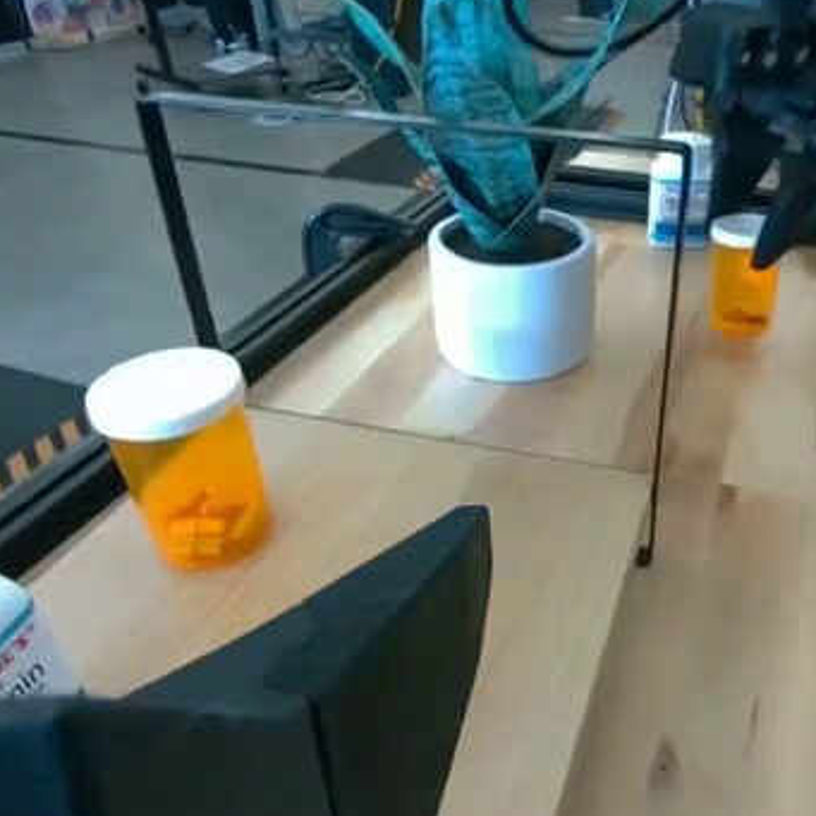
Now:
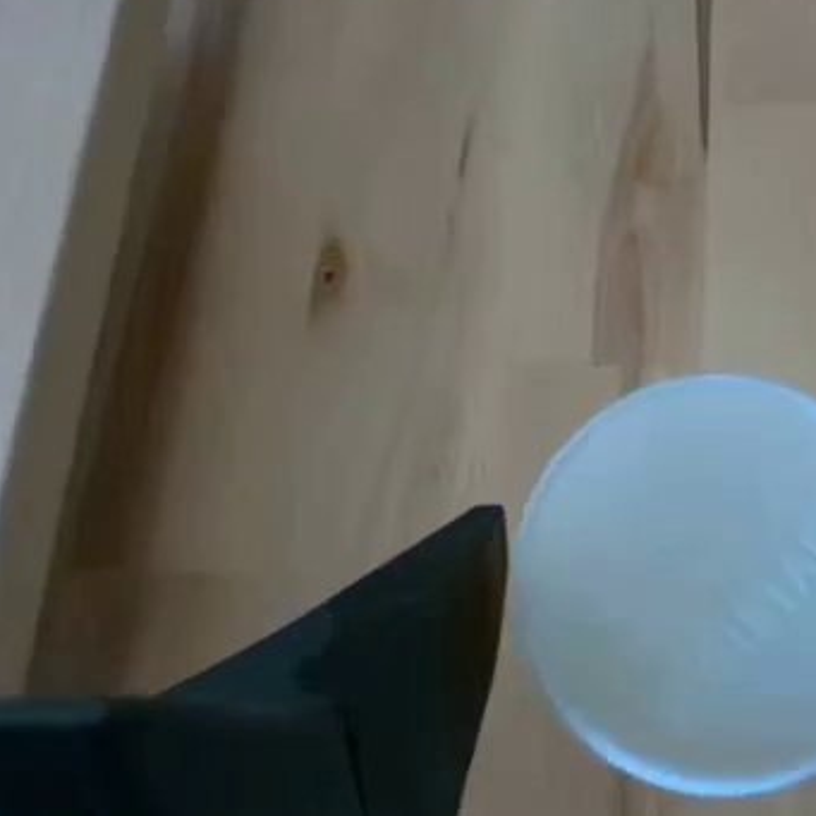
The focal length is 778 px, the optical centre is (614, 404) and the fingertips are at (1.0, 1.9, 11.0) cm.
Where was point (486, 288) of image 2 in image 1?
[772, 802]
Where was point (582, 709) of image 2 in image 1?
out of view
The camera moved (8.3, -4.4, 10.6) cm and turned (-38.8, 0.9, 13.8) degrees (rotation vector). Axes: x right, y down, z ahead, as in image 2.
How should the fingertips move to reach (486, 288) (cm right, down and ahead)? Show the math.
Match in image 1: (772, 802)
Lens distortion: small
Without the rotation = (772, 802) rotated by (38.8, -0.9, -13.8) degrees = (768, 204)
Shift in x = 768 - 486 = 282 px
Pixels from centre = 768 - 614 = 154 px
Depth = (focal length × move right - pixels from centre × move ahead) / shift = (778 × 8.3 - 154 × 10.6) / 282 = (6457.4 - 1632.4) / 282 = 4825 / 282 = 17.1 cm
Right of the camera = (x - centre x) × depth / focal length = (486 - 614) × 17.1 / 778 = -2.8 cm
Down from the camera = (y - centre y) × depth / focal length = (288 - 404) × 17.1 / 778 = -2.5 cm
Offset = (right, down, depth) - fingertips = (-2.8, -2.5, 17.1) - (1.0, 1.9, 11.0) = (-3.8, -4.4, 6.1) cm
Between the fingers? no
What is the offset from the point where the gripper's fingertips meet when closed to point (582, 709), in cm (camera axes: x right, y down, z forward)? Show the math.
Match in image 1: out of view, so can't triangulate
Estimated depth ≈ 9.5 cm
Right of the camera = (x - centre x) × depth / focal length = (582 - 614) × 9.5 / 778 = -0.4 cm
Down from the camera = (y - centre y) × depth / focal length = (709 - 404) × 9.5 / 778 = 3.7 cm
Offset = (right, down, depth) - fingertips = (-0.4, 3.7, 9.5) - (1.0, 1.9, 11.0) = (-1.4, 1.8, -1.5) cm
Between the fingers? maybe
